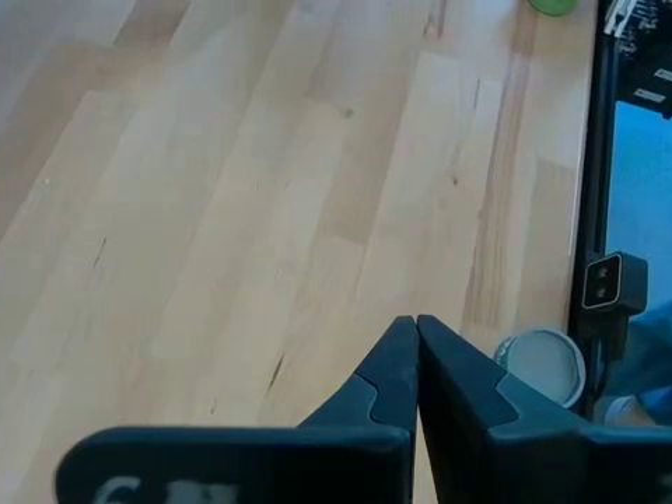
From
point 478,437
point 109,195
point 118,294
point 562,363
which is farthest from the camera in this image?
point 109,195

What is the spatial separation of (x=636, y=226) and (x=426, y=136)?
1.287 meters

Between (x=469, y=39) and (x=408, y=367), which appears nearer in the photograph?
(x=408, y=367)

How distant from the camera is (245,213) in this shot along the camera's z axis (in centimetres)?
39.8

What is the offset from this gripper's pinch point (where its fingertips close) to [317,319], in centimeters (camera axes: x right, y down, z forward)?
(-3.3, 3.5, 26.4)

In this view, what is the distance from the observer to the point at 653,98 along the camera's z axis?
670 mm

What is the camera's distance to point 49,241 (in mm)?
379

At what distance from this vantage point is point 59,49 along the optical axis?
1.433ft

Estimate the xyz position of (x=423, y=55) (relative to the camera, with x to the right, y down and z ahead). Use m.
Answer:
(0.092, -0.205, 0.468)

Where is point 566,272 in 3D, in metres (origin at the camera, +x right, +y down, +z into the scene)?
(0.212, 0.019, 0.402)

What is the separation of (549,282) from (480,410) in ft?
1.244

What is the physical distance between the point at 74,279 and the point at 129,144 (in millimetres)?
125

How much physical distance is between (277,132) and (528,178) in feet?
0.802

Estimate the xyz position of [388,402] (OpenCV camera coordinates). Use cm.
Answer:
(0.8, 2.1, 6.4)

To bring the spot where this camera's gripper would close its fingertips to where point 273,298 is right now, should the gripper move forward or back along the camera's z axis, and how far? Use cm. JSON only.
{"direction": "forward", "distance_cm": 26.7}

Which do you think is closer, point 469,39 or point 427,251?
point 427,251

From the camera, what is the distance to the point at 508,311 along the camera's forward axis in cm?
38.6

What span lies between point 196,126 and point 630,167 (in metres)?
1.526

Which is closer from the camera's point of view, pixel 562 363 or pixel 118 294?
pixel 562 363

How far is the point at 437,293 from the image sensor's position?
0.386 m

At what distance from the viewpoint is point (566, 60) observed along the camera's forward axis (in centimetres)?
48.2

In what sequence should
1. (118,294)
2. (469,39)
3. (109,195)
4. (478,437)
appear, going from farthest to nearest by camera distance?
(469,39), (109,195), (118,294), (478,437)

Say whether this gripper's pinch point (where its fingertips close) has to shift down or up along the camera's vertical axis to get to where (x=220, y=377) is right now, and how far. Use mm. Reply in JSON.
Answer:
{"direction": "down", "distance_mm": 76}

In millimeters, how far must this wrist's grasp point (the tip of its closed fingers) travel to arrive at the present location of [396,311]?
274

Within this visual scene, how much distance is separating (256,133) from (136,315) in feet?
0.619

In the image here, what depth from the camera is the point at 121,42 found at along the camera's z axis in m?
0.444

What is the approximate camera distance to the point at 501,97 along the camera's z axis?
0.459 metres
